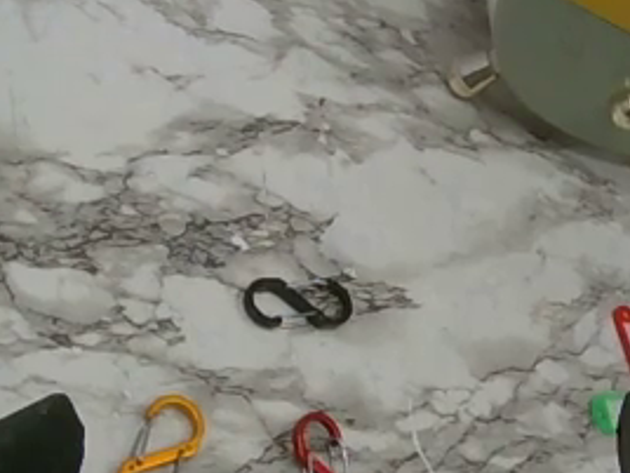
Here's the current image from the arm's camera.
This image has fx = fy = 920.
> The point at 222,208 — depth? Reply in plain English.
40.8 cm or so.
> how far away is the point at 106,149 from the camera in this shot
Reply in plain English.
Roughly 39.5 cm.
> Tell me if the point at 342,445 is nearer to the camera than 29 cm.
No
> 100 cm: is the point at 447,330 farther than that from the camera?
No
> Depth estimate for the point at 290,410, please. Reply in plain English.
Roughly 36.9 cm from the viewpoint.
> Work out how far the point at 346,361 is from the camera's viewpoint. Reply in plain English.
About 39.6 cm from the camera.
